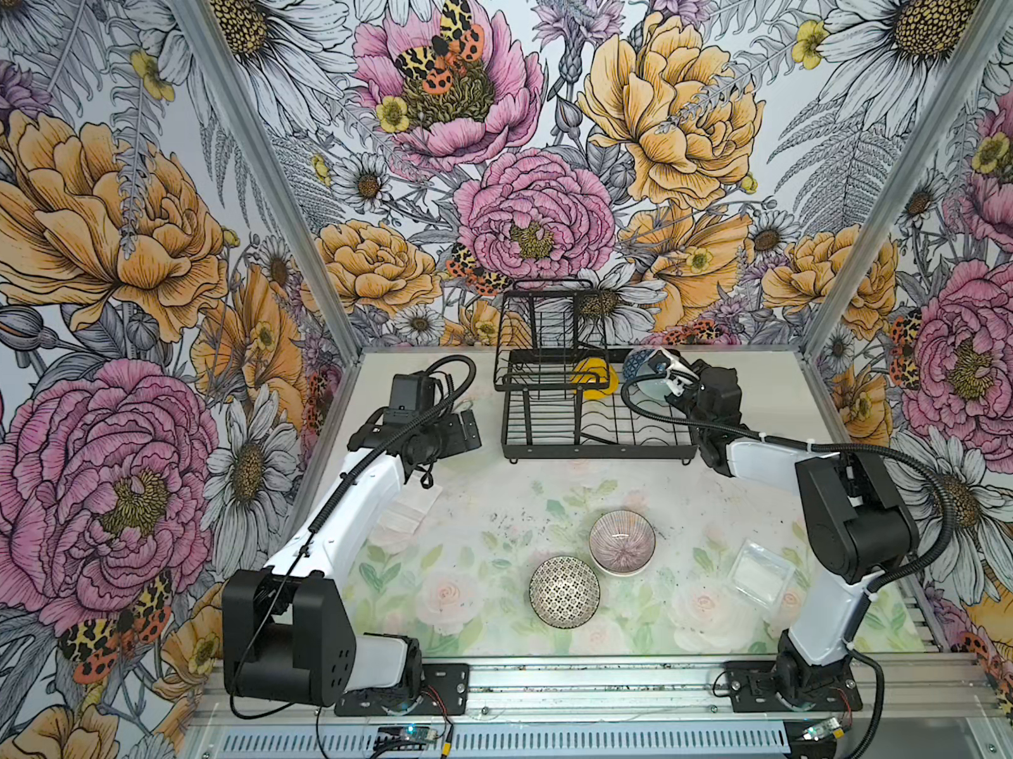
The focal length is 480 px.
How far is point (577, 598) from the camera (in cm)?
83.6
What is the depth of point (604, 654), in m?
0.817
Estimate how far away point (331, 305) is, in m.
1.135
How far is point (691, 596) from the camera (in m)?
0.853
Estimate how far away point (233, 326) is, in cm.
82.9
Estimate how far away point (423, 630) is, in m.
0.817
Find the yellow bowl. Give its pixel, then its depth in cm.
(595, 372), 82.4 cm
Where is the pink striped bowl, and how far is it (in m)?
(622, 543), 0.876 m
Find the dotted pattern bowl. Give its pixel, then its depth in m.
(565, 592), 0.845 m
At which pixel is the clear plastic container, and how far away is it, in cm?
(759, 576), 87.4 cm
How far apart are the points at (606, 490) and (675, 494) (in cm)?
14.2
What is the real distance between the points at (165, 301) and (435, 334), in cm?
61.4
